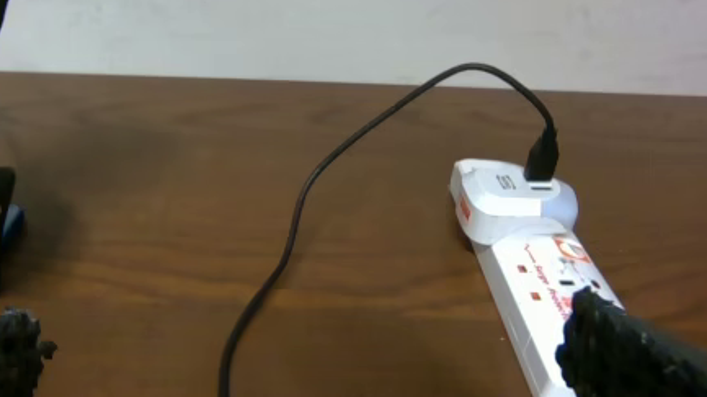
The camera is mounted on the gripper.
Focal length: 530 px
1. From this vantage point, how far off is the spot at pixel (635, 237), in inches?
approx. 16.3 inches
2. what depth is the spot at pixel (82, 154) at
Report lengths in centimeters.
approx. 43.9 centimeters
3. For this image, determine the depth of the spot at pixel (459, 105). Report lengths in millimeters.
approx. 579 millimeters
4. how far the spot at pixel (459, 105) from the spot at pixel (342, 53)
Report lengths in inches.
approx. 5.5 inches
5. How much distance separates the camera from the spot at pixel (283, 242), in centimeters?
approx. 37.2 centimeters
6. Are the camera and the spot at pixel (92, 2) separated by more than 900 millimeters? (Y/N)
N
